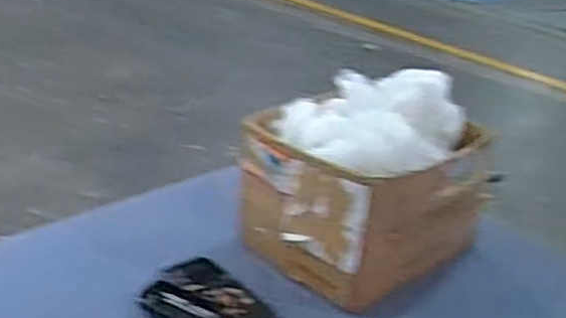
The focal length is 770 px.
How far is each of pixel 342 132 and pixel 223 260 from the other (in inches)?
9.39

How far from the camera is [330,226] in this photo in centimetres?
99.2

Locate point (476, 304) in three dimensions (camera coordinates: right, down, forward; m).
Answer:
(0.261, 0.197, 1.033)

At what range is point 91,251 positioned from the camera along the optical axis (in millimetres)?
1092

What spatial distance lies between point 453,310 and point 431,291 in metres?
0.041

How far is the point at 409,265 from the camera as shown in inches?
40.74

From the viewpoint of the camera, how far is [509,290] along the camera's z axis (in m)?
1.048

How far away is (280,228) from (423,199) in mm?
196

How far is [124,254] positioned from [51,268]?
0.097 meters

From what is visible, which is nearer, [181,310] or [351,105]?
[181,310]

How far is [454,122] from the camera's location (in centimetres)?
111.1

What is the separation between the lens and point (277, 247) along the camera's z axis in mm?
1050

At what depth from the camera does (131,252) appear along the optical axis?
1.091 meters

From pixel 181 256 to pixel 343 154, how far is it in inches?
10.98

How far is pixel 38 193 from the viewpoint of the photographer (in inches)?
109.68

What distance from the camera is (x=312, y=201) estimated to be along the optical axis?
100.9cm

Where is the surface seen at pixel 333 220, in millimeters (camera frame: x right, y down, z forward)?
(65, 79, 988)

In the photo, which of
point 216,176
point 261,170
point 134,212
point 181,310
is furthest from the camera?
point 216,176

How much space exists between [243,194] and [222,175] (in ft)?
0.962

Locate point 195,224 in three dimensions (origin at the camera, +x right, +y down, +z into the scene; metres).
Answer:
(-0.129, 0.098, 1.148)

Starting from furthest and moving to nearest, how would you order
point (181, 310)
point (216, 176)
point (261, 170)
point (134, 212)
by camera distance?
point (216, 176), point (134, 212), point (261, 170), point (181, 310)

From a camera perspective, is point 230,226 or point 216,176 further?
point 216,176
